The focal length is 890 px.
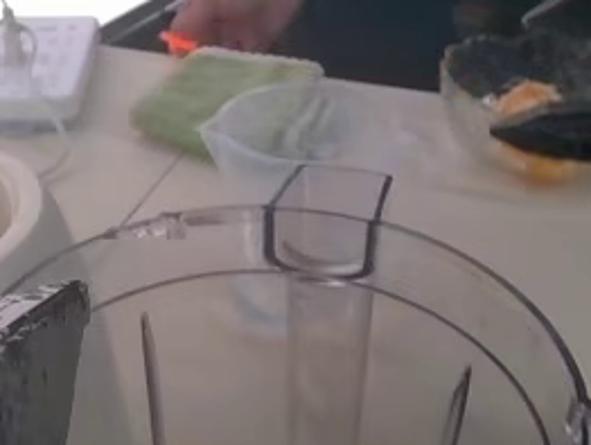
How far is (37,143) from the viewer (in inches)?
25.79

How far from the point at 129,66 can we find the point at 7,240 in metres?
0.535

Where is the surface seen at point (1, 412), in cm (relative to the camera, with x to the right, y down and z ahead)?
(-2.4, 1.6, 7.2)

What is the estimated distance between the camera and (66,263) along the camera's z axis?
0.722 feet

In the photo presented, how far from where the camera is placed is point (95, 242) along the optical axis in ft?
0.736

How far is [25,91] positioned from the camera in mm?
666

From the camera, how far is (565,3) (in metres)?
0.404

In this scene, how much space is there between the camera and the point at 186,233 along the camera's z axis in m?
0.239

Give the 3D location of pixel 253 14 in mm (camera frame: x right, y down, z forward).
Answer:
(-38, -186, 796)

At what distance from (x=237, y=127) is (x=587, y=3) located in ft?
0.973

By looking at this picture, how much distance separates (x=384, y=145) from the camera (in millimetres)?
672

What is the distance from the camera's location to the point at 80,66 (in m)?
0.713

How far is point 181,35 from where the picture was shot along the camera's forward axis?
79.3 centimetres

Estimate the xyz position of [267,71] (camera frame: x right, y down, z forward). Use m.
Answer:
(-0.024, -0.123, 0.724)
